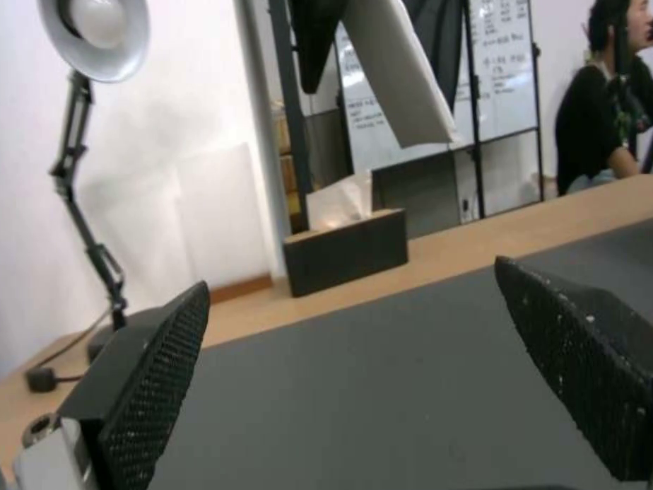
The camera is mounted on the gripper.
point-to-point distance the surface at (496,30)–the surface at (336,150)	1.1 m.
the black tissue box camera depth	0.6 m.
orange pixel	Not in frame.
